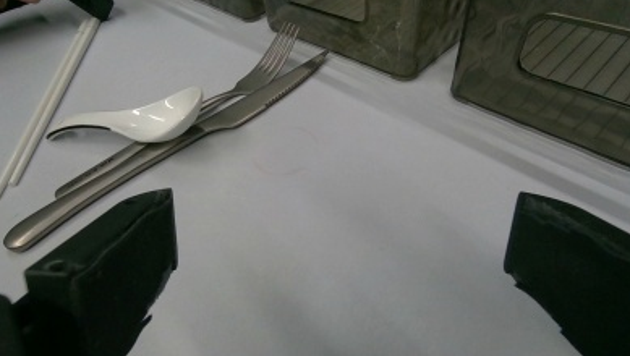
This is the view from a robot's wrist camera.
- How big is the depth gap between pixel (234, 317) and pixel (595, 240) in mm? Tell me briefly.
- My estimate is 81 mm.
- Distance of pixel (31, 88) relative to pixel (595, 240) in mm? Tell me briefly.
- roughly 384 mm
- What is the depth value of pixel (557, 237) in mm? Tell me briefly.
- The depth is 74 mm.
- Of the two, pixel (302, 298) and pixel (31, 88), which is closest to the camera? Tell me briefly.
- Pixel (302, 298) is nearer the lens.
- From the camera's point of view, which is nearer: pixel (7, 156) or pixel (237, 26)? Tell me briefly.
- Should be pixel (7, 156).
